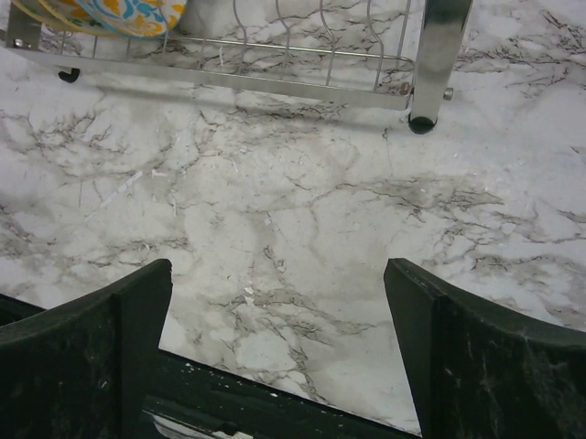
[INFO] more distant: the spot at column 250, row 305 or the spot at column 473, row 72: the spot at column 250, row 305
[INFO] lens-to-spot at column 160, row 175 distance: 0.37m
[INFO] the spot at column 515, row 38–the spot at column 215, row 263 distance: 0.33m
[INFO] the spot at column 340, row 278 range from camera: 0.32m
